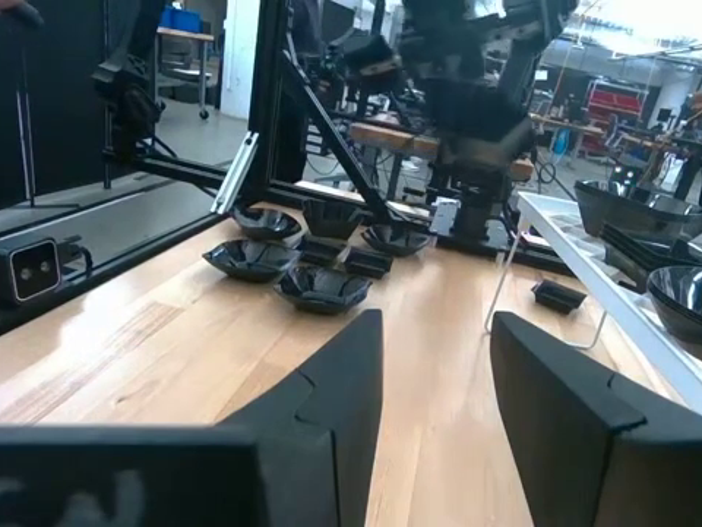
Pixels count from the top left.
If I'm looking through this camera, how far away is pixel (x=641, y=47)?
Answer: That's 143.6 inches.
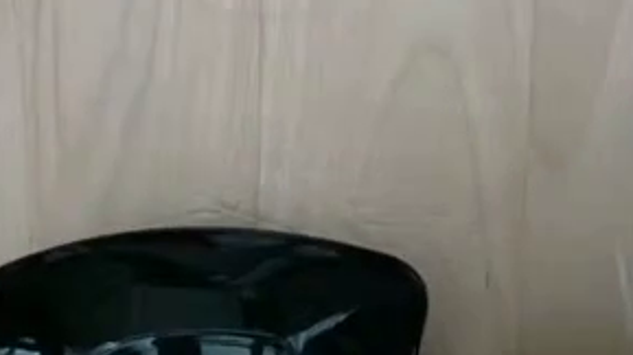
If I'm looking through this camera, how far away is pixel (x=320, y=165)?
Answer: That's 5.2 inches.
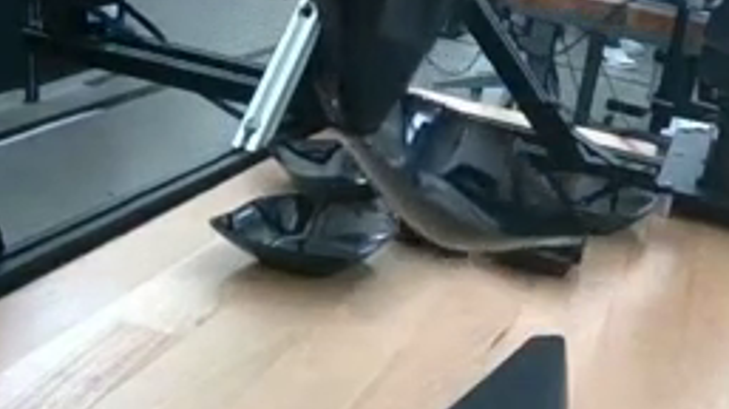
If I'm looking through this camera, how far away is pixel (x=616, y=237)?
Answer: That's 25.9 inches.
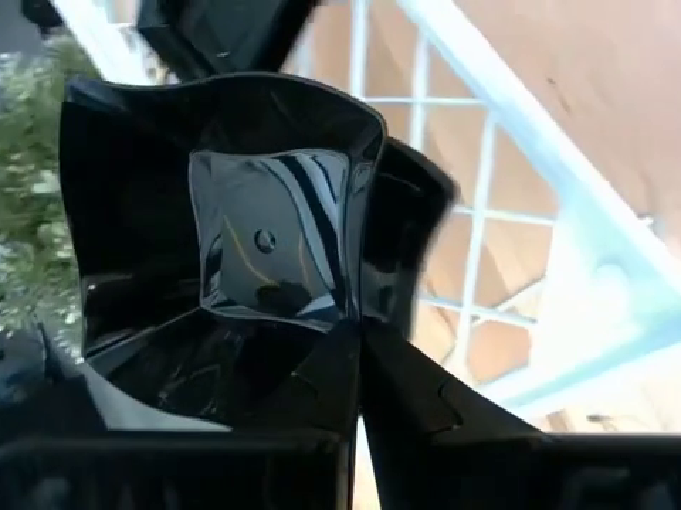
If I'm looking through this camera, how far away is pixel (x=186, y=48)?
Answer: That's 6.7 inches.
